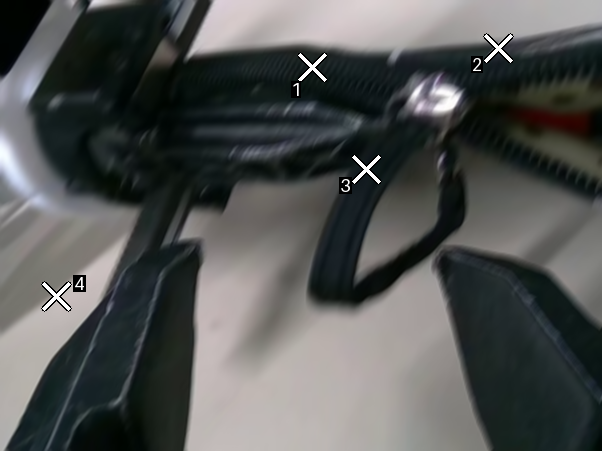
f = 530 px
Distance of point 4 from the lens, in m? 0.207 m
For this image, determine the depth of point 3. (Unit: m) 0.100 m
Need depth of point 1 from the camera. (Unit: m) 0.120 m
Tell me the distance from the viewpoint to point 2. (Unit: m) 0.103 m
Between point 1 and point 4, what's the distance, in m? 0.147 m
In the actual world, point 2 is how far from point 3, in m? 0.036 m
